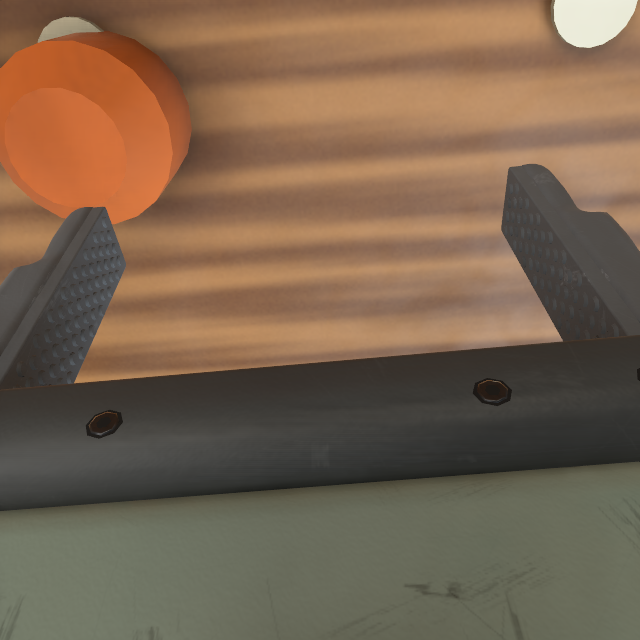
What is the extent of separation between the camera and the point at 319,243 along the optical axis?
0.242 metres

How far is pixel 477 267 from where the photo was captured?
0.248 meters

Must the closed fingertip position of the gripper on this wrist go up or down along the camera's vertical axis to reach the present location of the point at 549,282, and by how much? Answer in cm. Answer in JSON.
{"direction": "down", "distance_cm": 2.1}

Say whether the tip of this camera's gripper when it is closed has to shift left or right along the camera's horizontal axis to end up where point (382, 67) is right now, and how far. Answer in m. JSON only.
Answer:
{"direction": "right", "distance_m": 0.026}

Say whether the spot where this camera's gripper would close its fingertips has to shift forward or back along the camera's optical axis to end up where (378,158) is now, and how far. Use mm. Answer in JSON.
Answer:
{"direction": "forward", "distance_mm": 62}

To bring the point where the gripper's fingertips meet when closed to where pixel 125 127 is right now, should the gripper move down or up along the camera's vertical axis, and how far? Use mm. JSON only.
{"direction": "up", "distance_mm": 30}

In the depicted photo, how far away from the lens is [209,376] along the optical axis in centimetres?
7.9

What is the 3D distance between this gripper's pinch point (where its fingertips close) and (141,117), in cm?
6.5

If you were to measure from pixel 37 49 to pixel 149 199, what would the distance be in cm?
5.4

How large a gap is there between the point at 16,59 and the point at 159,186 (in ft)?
0.179

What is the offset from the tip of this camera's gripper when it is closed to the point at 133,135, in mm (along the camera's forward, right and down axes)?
(15, -55, -28)

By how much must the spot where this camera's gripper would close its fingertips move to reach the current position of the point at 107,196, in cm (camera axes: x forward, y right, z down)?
(2.2, -6.6, -1.1)

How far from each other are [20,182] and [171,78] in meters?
0.063

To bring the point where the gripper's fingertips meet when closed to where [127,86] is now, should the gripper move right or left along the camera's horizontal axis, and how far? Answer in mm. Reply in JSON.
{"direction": "left", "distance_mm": 56}

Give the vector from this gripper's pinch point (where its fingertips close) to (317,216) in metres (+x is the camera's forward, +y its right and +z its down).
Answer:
(0.074, 0.002, -0.014)

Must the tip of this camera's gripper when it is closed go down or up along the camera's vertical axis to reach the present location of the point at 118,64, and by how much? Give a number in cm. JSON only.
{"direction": "up", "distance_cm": 4.9}

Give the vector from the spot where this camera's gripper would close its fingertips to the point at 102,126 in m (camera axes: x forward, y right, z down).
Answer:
(0.010, -0.063, -0.030)

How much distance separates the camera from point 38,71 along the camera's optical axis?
0.168 m

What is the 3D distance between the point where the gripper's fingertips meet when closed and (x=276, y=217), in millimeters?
77

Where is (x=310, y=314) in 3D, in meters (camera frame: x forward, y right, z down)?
(0.261, -0.004, -0.003)
